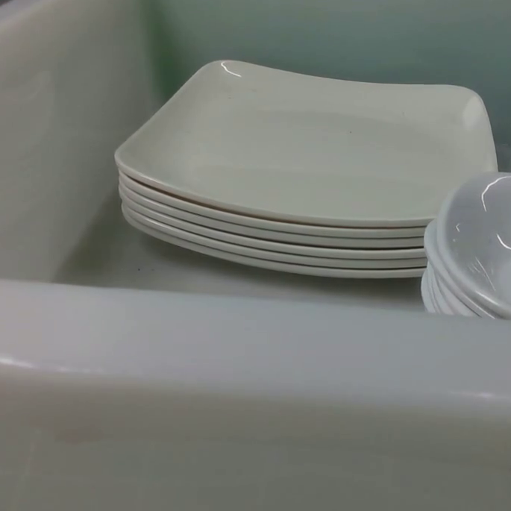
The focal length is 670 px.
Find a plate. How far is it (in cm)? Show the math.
Pixel: (271, 144)
Edges: (142, 128), (497, 168)
Size in the image = √((497 - 142)² + (168 - 128)²) = 357 px
Actual size ≈ 24.4 cm
Distance = focal length · actual size / size in the image = 670 · 24.4 / 357 = 45.8 cm
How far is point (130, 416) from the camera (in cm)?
14.4
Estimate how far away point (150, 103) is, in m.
0.564
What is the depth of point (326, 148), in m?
0.491
